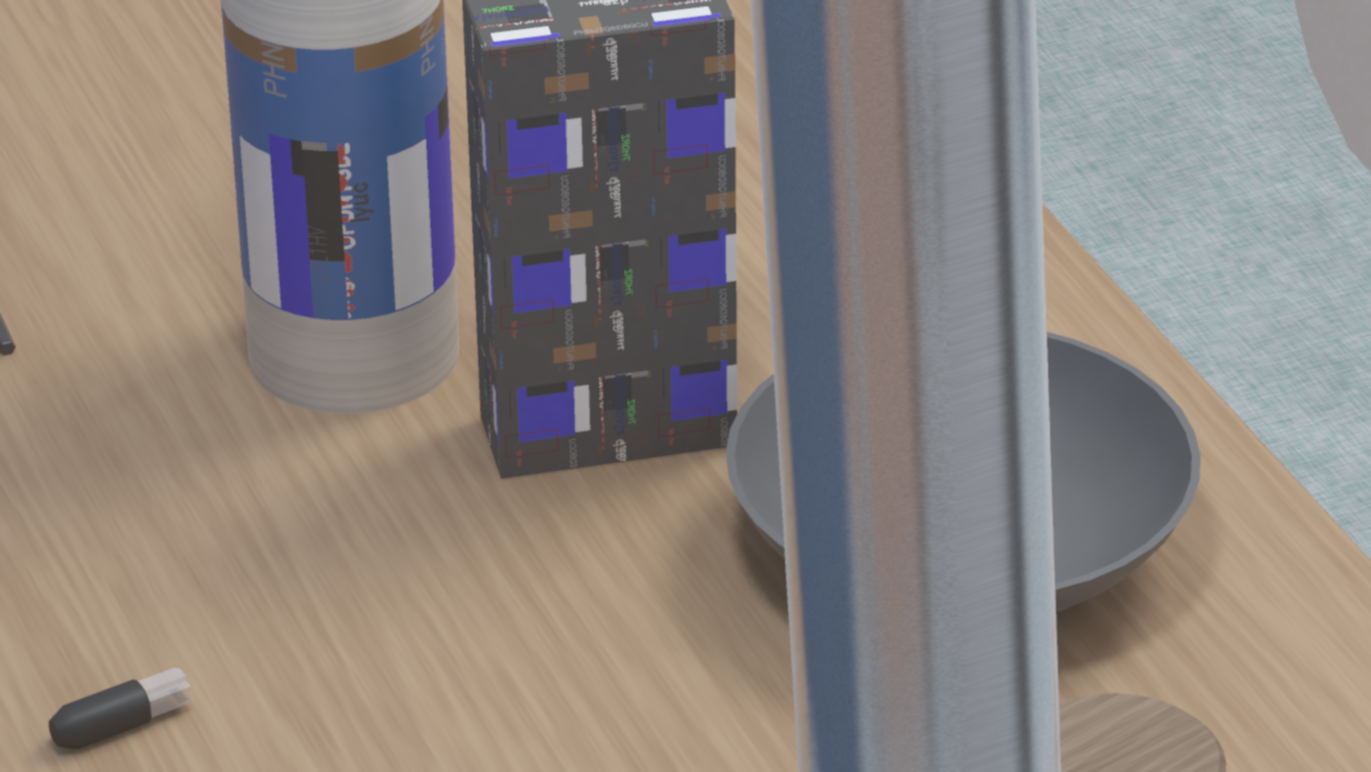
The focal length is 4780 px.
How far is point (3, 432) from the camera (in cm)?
168.7
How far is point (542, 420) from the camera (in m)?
1.650
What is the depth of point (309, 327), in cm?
167.5
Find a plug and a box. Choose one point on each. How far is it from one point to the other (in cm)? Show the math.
Plug: pixel (118, 709), depth ~ 154.0 cm
Box: pixel (602, 227), depth ~ 161.0 cm
Offset across the image ~ 22.1 cm
Depth offset = 161.0 - 154.0 = 7.0 cm
Total distance = sqrt(offset across the image**2 + depth offset**2) = sqrt(22.1**2 + 7.0**2) = 23.2 cm
